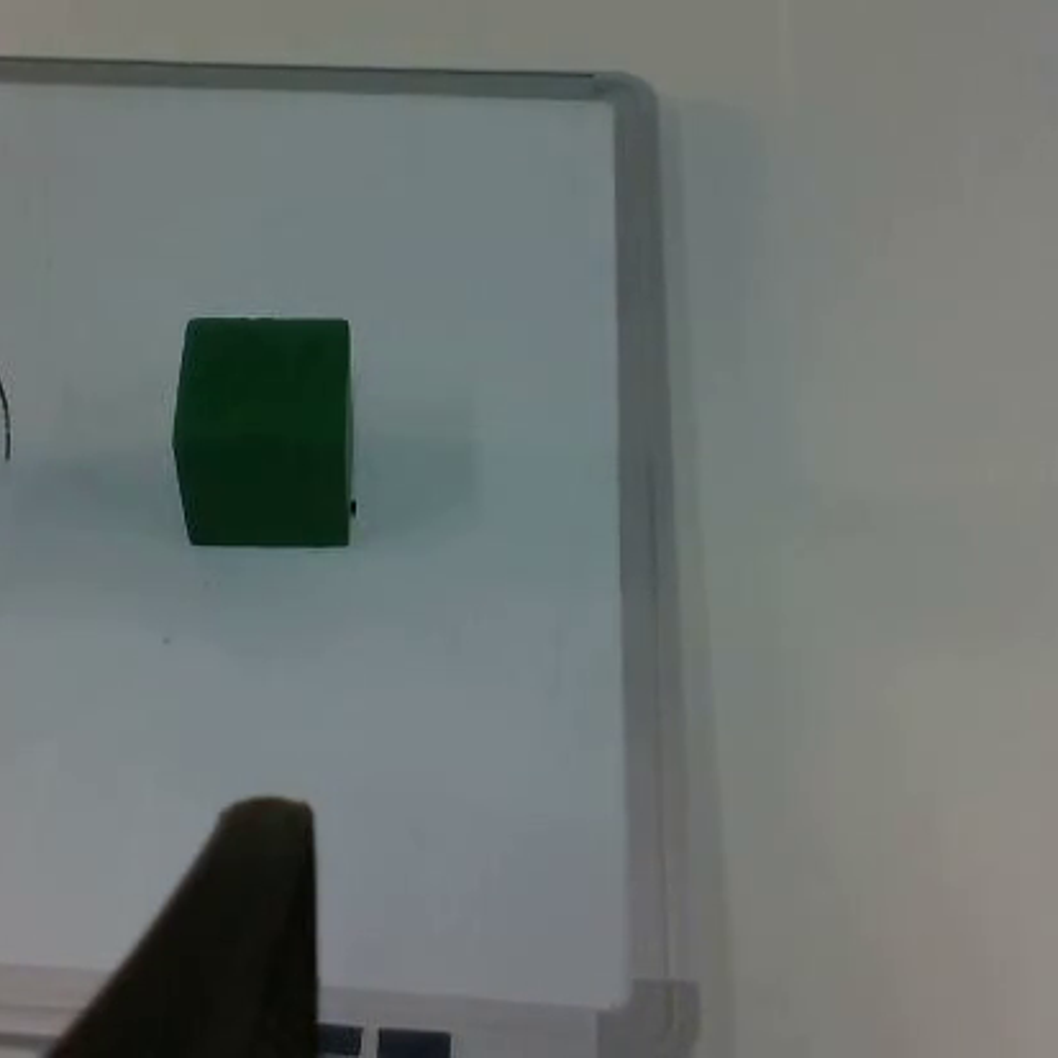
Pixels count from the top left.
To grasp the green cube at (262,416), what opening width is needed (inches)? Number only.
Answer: 2
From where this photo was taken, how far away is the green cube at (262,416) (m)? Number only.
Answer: 0.44
